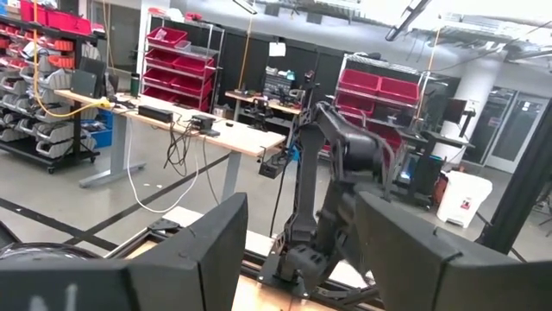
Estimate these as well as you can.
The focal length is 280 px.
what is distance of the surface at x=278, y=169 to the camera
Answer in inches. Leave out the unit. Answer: 81.6
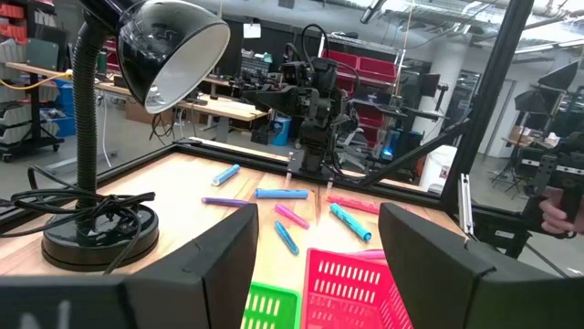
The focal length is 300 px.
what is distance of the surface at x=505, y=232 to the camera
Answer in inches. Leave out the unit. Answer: 29.5
